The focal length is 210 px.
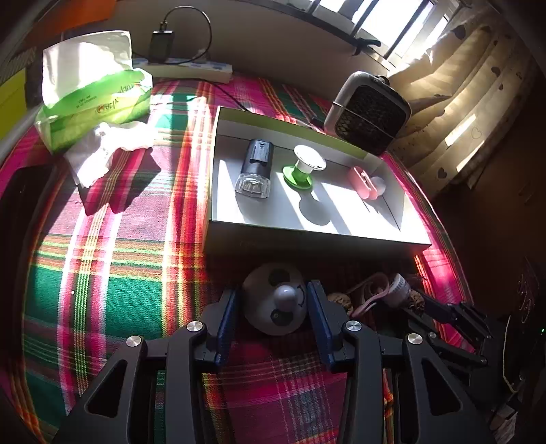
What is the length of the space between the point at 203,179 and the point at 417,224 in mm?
242

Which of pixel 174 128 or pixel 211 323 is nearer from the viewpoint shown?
pixel 211 323

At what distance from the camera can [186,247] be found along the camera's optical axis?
0.130m

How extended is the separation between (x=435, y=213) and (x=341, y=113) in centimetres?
30.6

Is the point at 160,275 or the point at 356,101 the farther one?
the point at 356,101

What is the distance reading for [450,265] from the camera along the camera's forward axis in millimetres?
270

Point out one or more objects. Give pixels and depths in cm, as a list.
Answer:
- panda toy (275, 301): 11.5 cm

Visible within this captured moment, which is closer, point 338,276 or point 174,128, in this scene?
point 338,276

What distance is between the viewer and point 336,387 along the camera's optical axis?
0.111 m

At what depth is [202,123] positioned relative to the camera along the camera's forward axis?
0.683ft

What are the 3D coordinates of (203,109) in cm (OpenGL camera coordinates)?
(-8.9, 15.9, -22.8)

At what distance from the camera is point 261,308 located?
0.115 m

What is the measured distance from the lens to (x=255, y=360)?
0.107m

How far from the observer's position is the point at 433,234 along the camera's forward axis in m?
0.296

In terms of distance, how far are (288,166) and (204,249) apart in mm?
134

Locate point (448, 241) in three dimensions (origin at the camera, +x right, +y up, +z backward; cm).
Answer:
(35.7, -1.8, -31.8)

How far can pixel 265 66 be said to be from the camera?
0.425 metres

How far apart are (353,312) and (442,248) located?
28.3 centimetres
